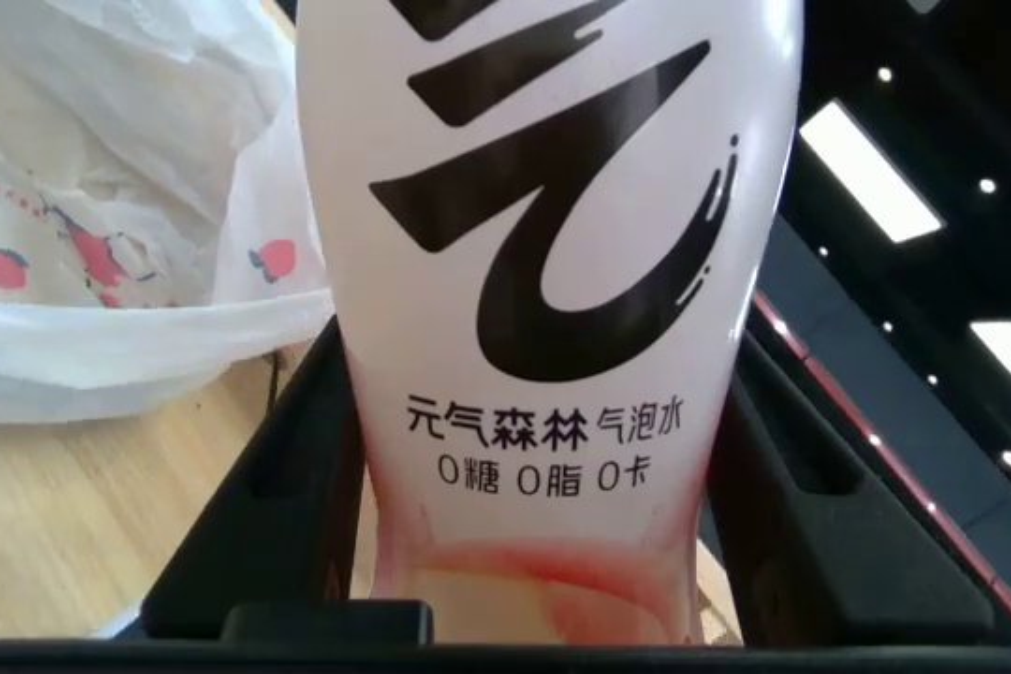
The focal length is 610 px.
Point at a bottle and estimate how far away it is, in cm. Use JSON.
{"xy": [555, 281], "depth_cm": 6.9}
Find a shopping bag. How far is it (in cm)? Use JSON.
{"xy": [57, 206], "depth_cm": 36.6}
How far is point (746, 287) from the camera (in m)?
0.08
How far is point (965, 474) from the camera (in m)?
2.03
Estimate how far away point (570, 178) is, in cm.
6.4
